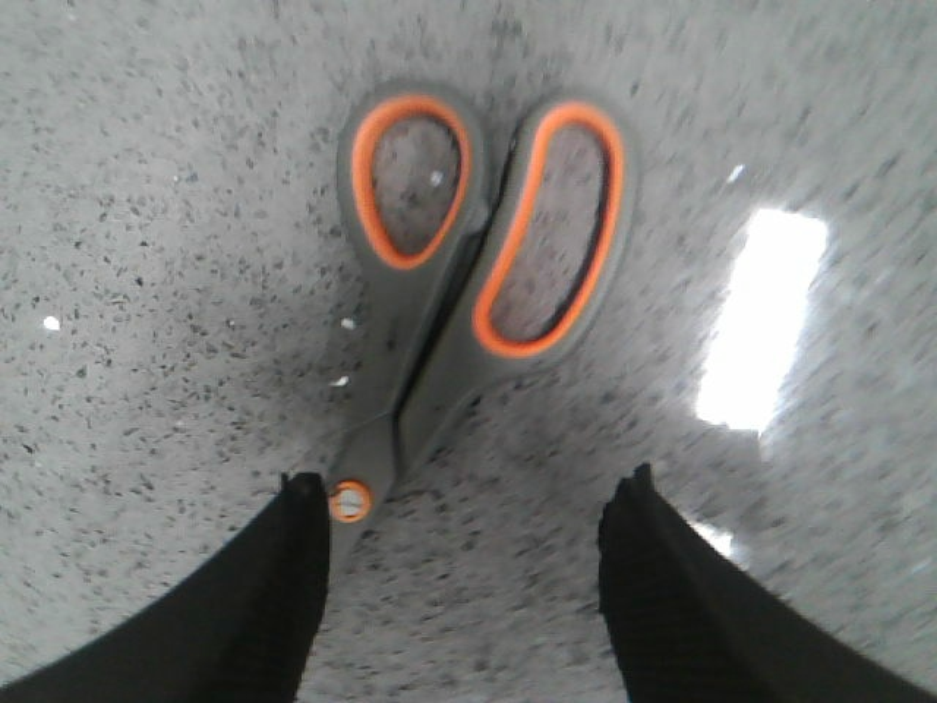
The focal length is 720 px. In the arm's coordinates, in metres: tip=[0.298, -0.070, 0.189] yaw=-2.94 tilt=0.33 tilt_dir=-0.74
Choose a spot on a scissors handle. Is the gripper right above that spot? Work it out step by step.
Scissors handle: at (473, 358)
Going straight down, the gripper lands at: (517, 426)
Gap right in the image ≈ -0.011 m
Gap up in the image ≈ 0.018 m
Image right, in the arm's axes = (cos(yaw), sin(yaw)) = (cos(-2.94), sin(-2.94)) = (-0.980, -0.200)
Image up, in the arm's axes = (-sin(yaw), cos(yaw)) = (0.200, -0.980)
Move = gap right × image right + gap up × image up = -0.011 × (-0.980, -0.200) + 0.018 × (0.200, -0.980) = (0.014, -0.015) m
Target = tip + move = (0.298, -0.070) + (0.014, -0.015) = (0.312, -0.085) m
Distance to move = √(0.014² + (-0.015)²) = 0.021 m
Lined up (within 0.02 m)? 0.021 ≥ 0.02, so no
